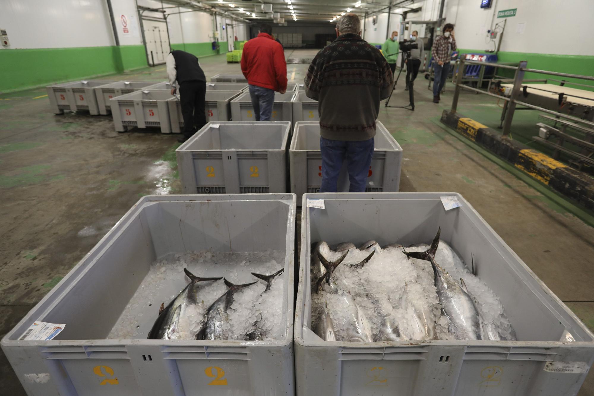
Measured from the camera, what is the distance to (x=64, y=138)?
598 cm

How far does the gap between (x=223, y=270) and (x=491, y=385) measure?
1.61 metres

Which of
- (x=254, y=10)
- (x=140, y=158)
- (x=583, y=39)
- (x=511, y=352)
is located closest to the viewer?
(x=511, y=352)

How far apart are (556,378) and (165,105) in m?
6.20

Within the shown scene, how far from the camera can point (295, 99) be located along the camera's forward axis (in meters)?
5.71

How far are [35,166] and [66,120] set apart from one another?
9.92 feet

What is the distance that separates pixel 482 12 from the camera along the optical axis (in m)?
10.7

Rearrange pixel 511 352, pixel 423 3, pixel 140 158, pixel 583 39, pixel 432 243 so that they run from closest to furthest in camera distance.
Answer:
pixel 511 352
pixel 432 243
pixel 140 158
pixel 583 39
pixel 423 3

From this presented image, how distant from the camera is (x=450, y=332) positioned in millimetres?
1538

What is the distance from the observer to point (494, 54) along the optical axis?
10328 mm

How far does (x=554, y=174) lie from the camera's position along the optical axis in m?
3.84

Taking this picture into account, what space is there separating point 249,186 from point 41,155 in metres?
4.14

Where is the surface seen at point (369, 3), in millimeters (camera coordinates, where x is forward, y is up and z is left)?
(18203, 10961, -4064)

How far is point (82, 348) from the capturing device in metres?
1.08

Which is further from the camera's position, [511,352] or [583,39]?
[583,39]

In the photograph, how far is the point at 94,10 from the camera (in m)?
12.4

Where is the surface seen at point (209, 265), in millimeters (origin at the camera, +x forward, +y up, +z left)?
(2238, -468, 607)

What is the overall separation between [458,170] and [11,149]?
23.5 ft

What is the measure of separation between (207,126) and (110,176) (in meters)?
1.64

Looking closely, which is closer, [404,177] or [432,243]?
[432,243]

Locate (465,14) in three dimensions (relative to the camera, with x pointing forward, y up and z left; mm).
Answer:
(11602, 6601, -6073)

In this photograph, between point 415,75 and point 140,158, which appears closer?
point 140,158

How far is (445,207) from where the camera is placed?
2066 millimetres
